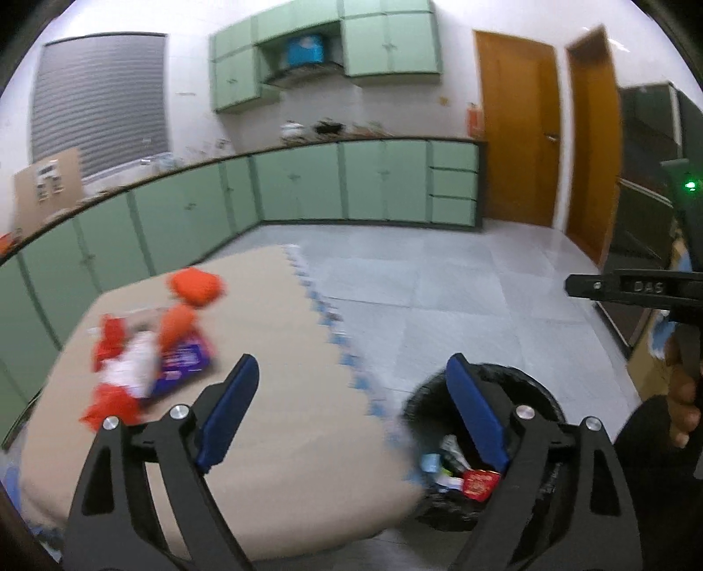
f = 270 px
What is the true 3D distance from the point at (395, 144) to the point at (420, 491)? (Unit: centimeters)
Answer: Looks like 218.4 centimeters.
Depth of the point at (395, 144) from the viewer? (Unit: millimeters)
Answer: About 1905 millimeters from the camera.
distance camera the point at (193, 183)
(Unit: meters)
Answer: About 1.695 meters.
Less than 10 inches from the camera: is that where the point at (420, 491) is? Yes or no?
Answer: Yes
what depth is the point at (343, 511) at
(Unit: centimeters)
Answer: Estimated at 14.9 centimeters.
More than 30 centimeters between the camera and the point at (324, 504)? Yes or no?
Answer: No
